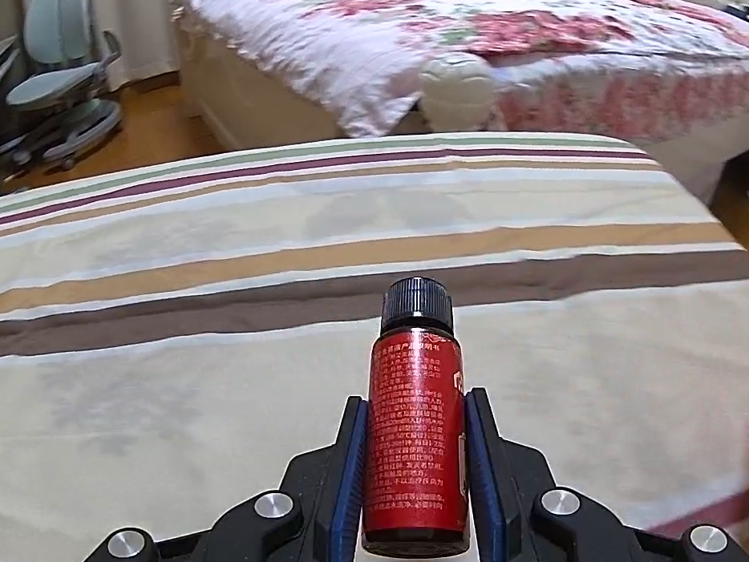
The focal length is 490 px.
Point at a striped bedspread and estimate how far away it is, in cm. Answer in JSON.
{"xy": [88, 393], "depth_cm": 18.4}
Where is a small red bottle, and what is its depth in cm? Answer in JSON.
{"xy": [414, 441], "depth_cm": 10.0}
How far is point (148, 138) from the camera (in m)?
1.823
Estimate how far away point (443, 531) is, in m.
0.090
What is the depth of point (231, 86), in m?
1.338
